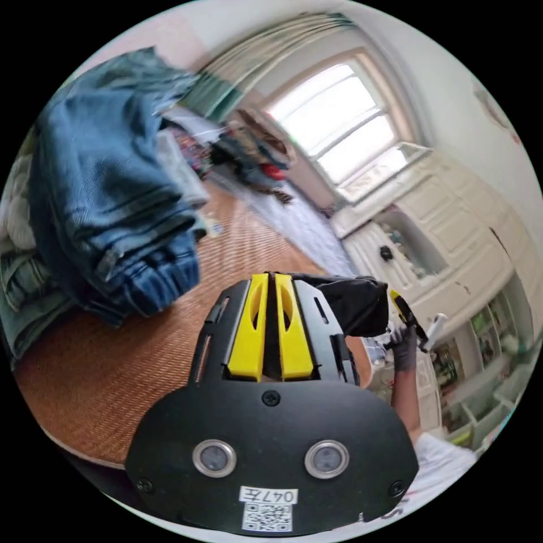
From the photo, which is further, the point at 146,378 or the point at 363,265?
the point at 363,265

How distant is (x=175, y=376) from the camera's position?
16.7 centimetres

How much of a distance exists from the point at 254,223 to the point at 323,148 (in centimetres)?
259.0

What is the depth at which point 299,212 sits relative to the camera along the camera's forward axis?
150.0cm

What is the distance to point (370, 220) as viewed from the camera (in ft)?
6.839

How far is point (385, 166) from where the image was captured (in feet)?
6.623

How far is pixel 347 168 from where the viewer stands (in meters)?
2.438

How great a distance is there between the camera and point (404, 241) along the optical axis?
6.671 ft

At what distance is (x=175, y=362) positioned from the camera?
0.179 meters

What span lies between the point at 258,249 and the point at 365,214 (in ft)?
7.530

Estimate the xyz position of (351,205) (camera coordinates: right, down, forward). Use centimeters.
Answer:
(131.7, -116.4, 232.9)

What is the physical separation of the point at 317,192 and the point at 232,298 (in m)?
2.908

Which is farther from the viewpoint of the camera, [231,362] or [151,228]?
[151,228]

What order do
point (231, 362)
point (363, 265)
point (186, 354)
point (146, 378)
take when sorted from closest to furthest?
point (231, 362) < point (146, 378) < point (186, 354) < point (363, 265)

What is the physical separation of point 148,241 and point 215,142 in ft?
3.400

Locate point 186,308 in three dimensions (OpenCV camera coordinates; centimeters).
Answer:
(-14.5, 5.6, 24.2)

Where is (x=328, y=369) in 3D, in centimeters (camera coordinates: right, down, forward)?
(2.4, 4.0, 5.9)

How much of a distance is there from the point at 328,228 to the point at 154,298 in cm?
247.8

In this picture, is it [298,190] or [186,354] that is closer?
[186,354]

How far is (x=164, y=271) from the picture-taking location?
0.163 meters

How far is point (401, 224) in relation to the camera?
6.394ft

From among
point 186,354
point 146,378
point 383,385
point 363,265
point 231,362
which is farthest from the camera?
point 363,265

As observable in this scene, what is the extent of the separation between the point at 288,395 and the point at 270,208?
37.12 inches
